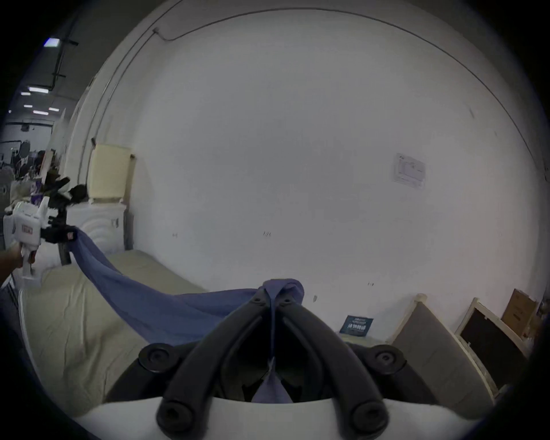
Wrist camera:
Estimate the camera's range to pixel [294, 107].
roughly 74.2 cm
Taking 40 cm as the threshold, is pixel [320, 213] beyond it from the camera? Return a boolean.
true
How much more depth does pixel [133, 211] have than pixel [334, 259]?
roughly 35.1 cm
